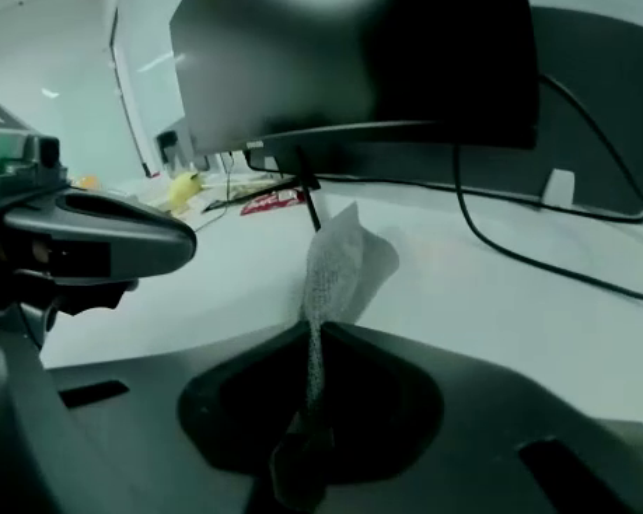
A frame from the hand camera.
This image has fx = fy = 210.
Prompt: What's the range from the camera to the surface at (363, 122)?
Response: ~16.4 cm

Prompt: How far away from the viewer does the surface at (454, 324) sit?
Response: ~13.6 cm

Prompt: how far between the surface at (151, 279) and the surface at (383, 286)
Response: ~28.0 cm

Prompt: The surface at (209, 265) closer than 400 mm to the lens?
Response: yes

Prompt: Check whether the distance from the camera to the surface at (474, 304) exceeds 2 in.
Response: yes

